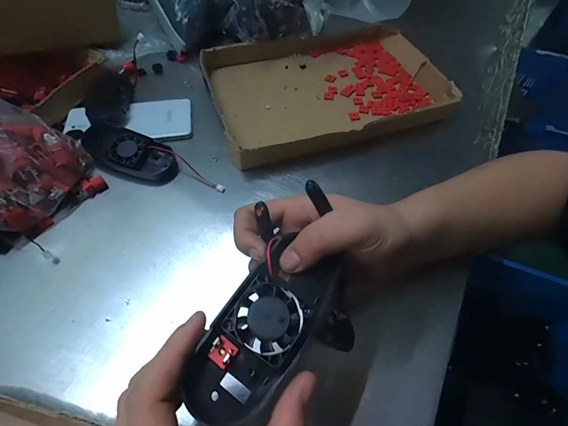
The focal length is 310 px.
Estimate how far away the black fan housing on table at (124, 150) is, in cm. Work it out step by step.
Edge pixels: (83, 134), (178, 171)
Actual size ≈ 12.3 cm
Size in pixels = √((178 − 83)² + (171 − 134)²) = 102 px
Depth = focal length × actual size / size in pixels = 310 × 12.3 / 102 = 37.4 cm
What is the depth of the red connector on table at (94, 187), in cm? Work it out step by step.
Edge pixels: (75, 194), (106, 183)
Actual size ≈ 3.8 cm
Size in pixels = √((106 − 75)² + (194 − 183)²) = 33 px
Depth = focal length × actual size / size in pixels = 310 × 3.8 / 33 = 35.7 cm
